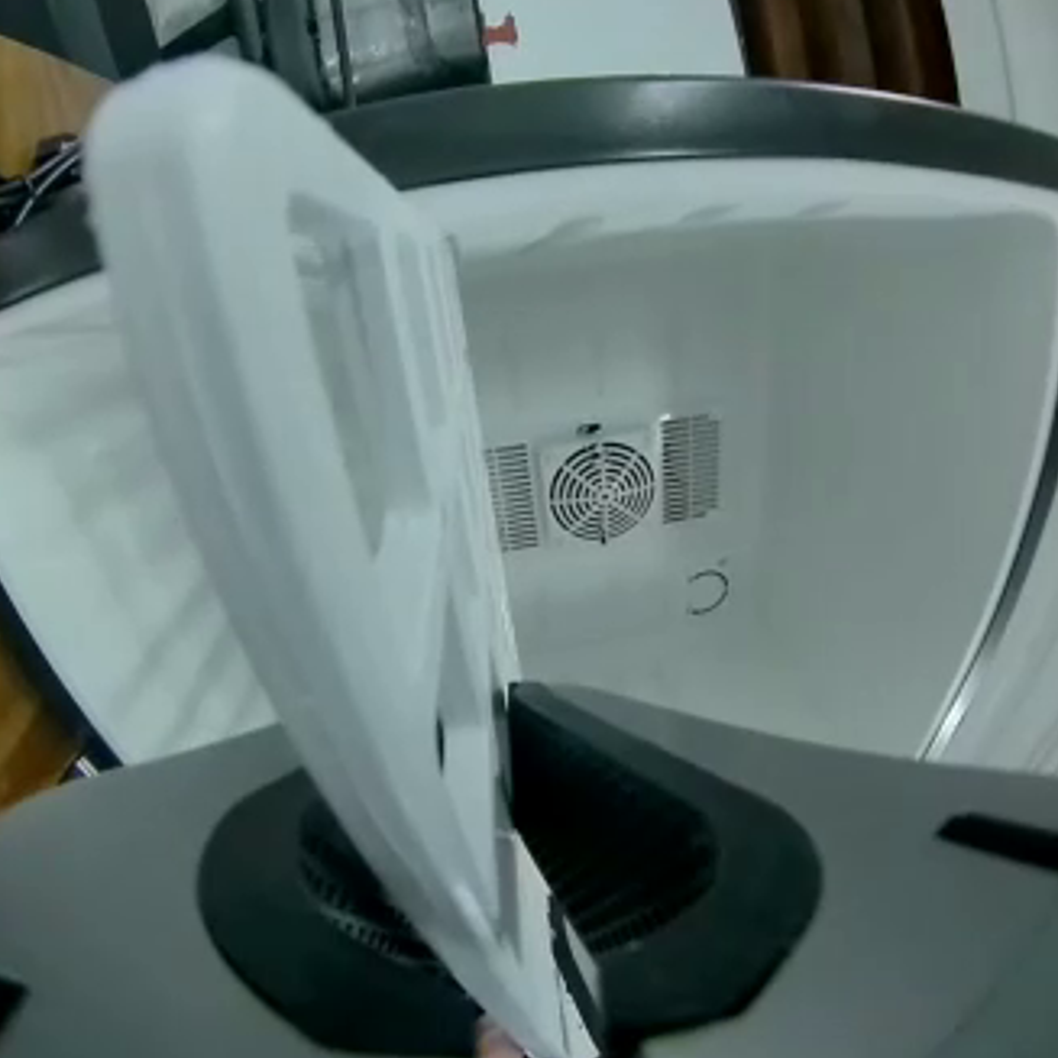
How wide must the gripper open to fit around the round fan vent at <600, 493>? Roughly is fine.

3 in

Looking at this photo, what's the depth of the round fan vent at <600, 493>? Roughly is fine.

14 in

